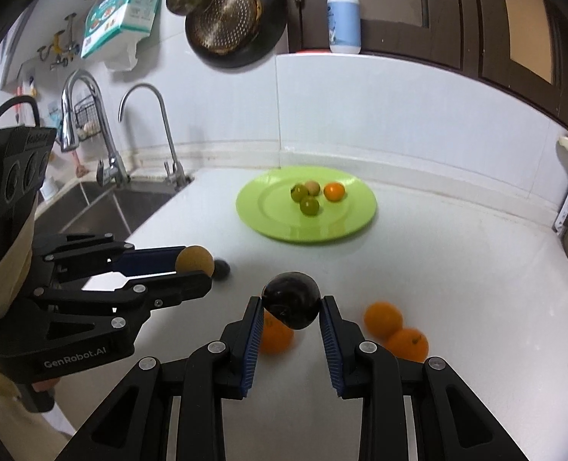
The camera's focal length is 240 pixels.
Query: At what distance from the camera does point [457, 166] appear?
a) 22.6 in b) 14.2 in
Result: b
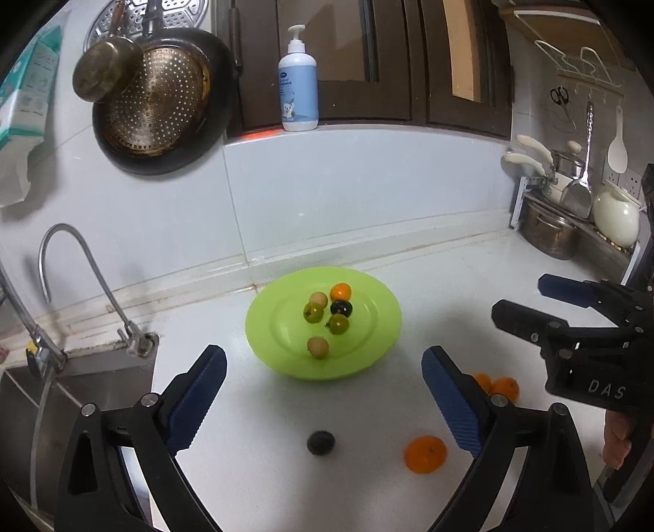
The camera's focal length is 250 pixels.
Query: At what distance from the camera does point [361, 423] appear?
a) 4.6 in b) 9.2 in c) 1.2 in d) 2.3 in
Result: b
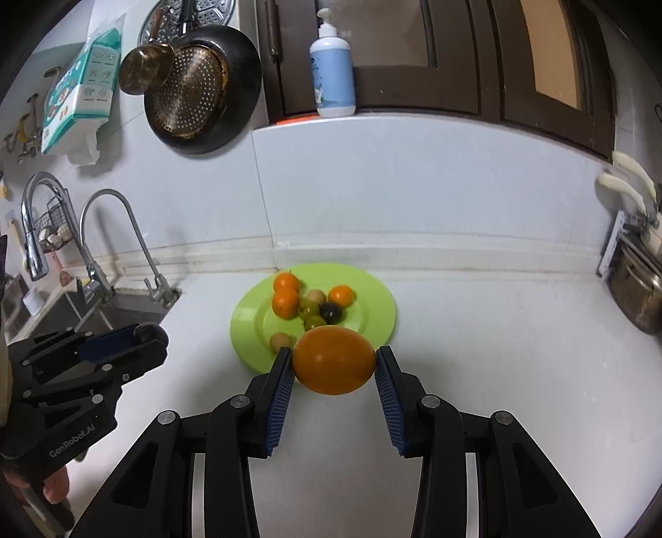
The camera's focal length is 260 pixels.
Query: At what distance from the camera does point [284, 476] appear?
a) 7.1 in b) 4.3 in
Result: a
